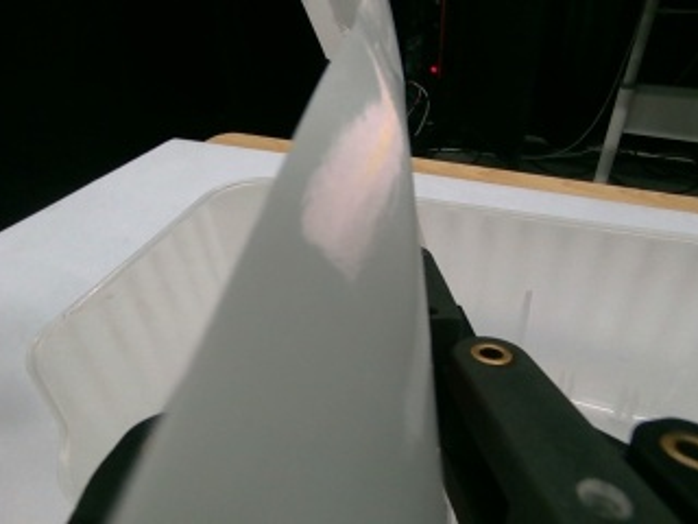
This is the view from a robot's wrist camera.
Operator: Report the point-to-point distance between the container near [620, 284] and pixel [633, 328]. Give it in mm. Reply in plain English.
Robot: From the container near [620, 284] to pixel [633, 328] it is 20mm.
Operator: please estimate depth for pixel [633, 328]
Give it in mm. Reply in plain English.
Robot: The distance between the lens and pixel [633, 328] is 188mm.
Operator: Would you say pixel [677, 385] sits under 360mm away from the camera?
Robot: Yes
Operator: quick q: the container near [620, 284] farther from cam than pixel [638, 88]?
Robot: No
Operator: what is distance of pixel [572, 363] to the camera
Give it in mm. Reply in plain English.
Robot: Pixel [572, 363] is at a depth of 206mm.
